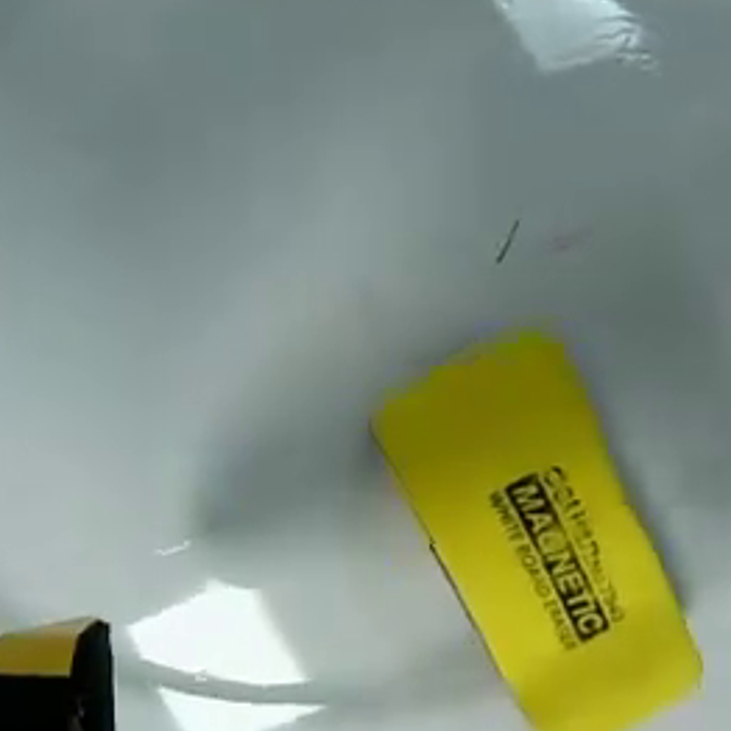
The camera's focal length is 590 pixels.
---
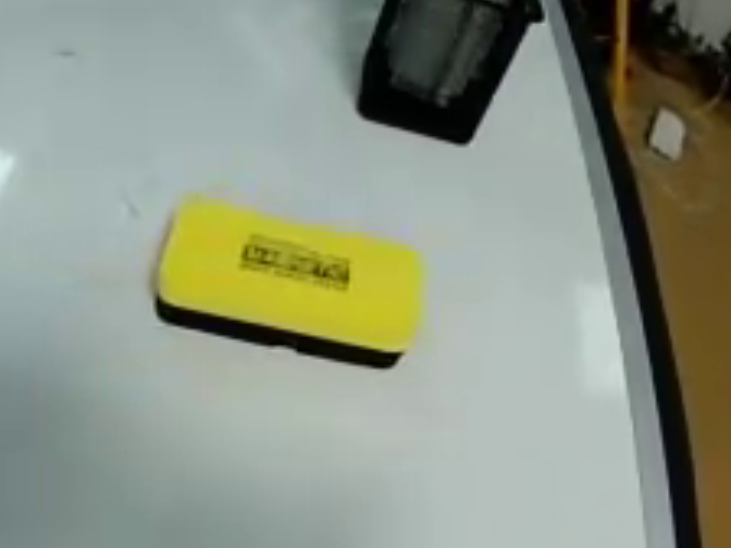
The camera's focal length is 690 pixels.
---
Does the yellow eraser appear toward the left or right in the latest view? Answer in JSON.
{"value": "left"}

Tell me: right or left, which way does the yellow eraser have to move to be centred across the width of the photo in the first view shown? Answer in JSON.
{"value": "left"}

